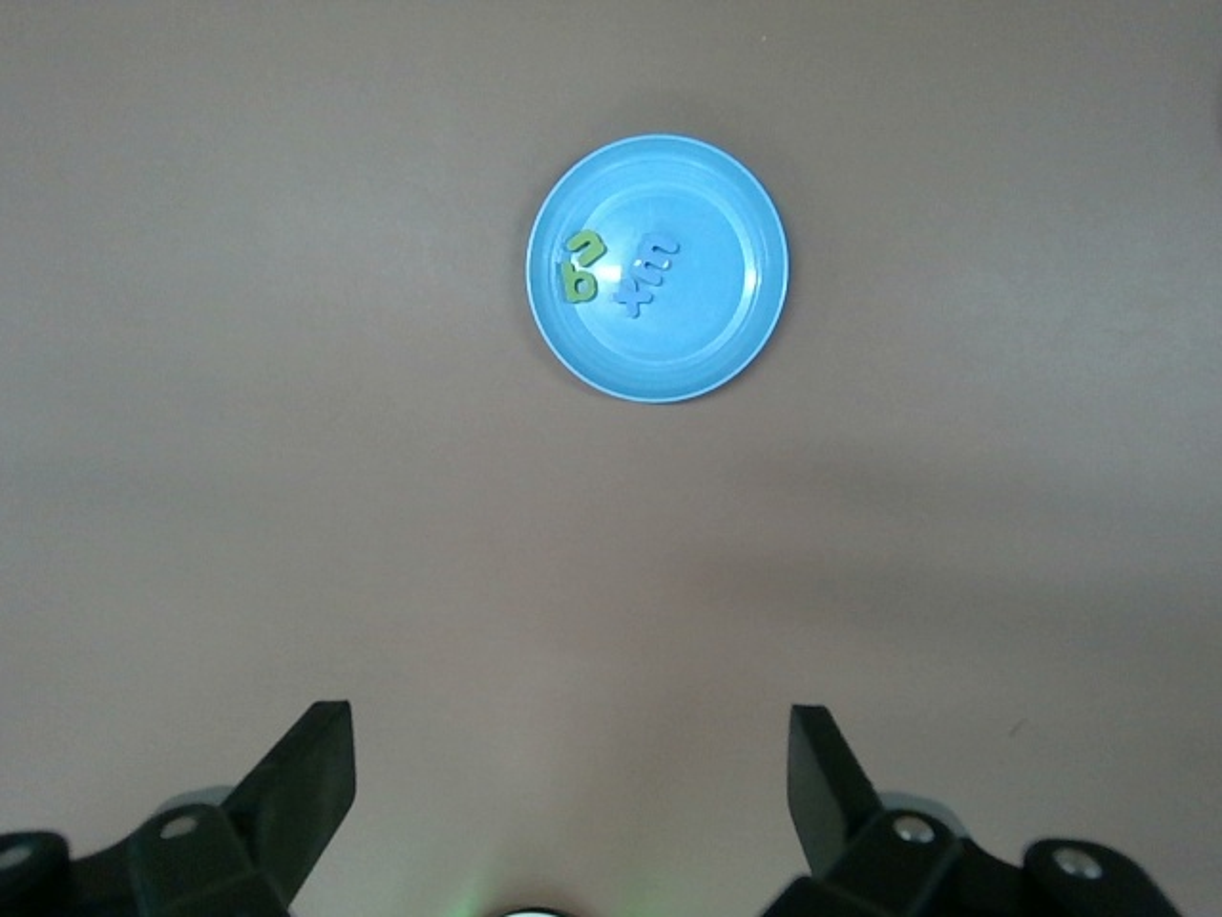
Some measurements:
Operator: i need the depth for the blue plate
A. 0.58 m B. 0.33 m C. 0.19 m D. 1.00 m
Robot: A.
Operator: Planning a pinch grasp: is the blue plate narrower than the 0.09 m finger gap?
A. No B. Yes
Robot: A.
